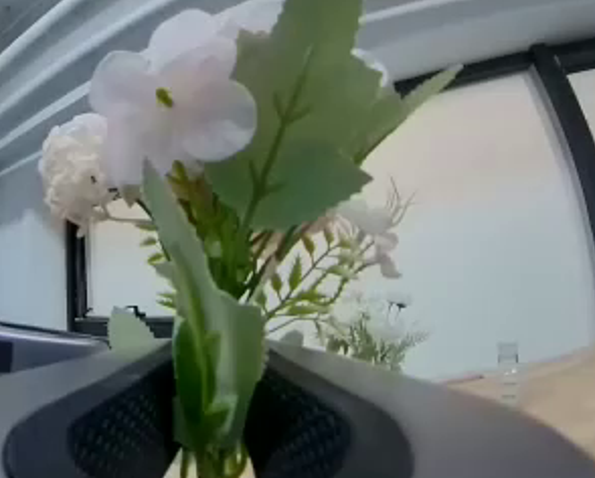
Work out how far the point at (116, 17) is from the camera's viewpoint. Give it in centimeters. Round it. 82 centimeters
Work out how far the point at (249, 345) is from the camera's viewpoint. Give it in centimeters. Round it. 8 centimeters
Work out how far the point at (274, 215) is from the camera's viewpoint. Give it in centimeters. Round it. 10 centimeters
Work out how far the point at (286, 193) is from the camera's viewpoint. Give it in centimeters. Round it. 10 centimeters
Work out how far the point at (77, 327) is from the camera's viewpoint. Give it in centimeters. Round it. 150 centimeters
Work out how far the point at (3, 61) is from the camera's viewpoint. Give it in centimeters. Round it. 71 centimeters
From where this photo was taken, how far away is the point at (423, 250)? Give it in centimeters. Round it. 123 centimeters
